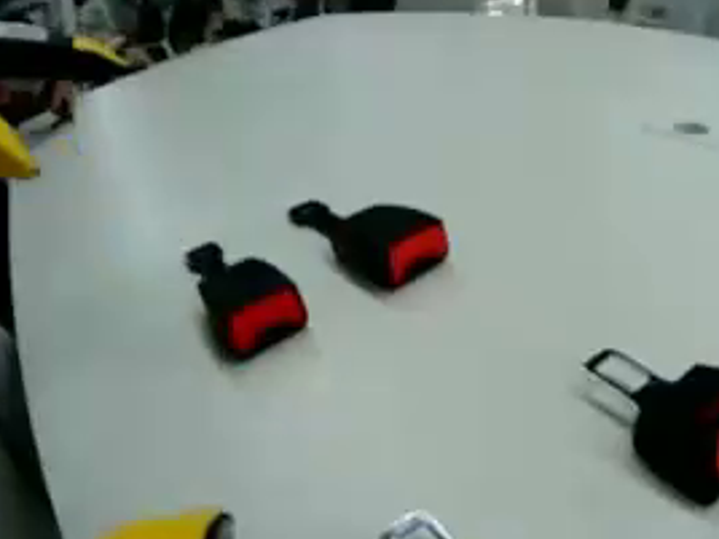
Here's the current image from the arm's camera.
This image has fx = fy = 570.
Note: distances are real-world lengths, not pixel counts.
The vector from the point at (401, 119) to the point at (564, 186) has a length of 29.9 cm.
The direct distance between the point at (215, 435) and the point at (320, 68) works out to 99.4 cm.
Taking depth into account, the point at (189, 526) and the point at (336, 288) are 29.3 cm apart.
From the camera's viewpoint, the farther of the point at (320, 68) and the point at (215, 435) is the point at (320, 68).
From the look of it, the point at (189, 526) is 8.2 cm from the camera.
The point at (564, 186) appears at a camera distance of 47.1 cm.
Of the point at (336, 288) and the point at (433, 333), the lower depth value goes to the point at (433, 333).
